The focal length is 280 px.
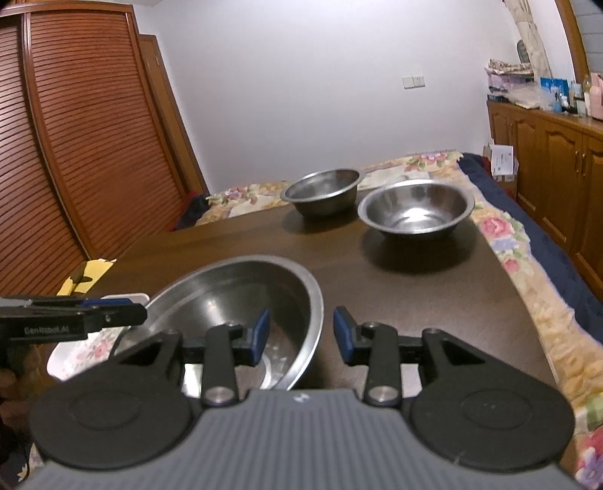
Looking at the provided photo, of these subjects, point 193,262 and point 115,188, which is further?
point 115,188

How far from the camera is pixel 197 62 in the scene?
188.7 centimetres

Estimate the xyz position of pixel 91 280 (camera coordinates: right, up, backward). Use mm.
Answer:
(-697, -107, -723)

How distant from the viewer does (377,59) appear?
1670 millimetres

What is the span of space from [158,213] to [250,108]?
1.28 metres

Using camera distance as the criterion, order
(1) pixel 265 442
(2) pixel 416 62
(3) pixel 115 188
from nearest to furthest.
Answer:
(1) pixel 265 442
(3) pixel 115 188
(2) pixel 416 62

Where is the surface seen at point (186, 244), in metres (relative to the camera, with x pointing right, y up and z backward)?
(-0.216, 0.007, -0.485)

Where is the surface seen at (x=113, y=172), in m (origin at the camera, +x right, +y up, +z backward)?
(-0.833, 0.331, -0.986)

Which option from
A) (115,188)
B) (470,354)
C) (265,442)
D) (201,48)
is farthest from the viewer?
(201,48)

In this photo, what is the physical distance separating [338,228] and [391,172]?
1056mm

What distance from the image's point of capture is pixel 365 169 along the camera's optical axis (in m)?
1.42

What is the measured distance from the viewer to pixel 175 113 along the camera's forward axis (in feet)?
6.89

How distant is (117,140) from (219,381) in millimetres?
1359

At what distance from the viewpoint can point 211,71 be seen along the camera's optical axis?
75.81 inches

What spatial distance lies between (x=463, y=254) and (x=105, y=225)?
47.23 inches

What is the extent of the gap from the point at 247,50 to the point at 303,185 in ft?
6.64

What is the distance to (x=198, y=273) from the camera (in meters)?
0.22

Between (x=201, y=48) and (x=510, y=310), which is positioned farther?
(x=201, y=48)

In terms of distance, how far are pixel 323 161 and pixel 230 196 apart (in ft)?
3.17

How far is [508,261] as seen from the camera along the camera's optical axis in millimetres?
569

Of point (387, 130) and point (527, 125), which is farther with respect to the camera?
point (387, 130)

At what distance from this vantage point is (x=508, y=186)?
1.49 meters

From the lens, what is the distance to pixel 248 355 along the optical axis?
3.67 inches
